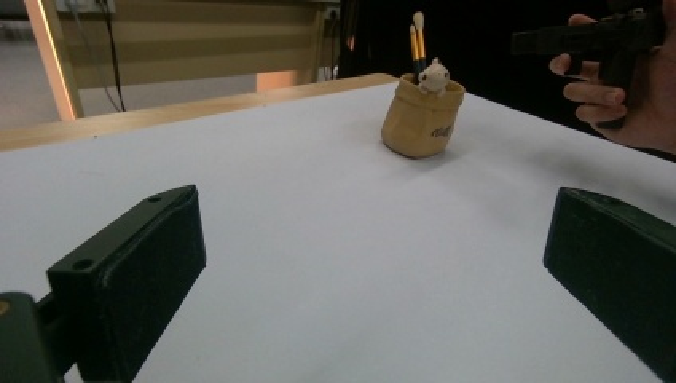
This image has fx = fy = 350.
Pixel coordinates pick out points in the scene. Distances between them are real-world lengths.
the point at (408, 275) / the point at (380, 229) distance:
51 mm
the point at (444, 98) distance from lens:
359 mm
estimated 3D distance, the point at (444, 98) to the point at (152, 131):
305 mm
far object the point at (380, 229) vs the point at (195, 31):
The point at (195, 31)
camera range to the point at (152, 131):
358 mm
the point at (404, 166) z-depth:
375 mm
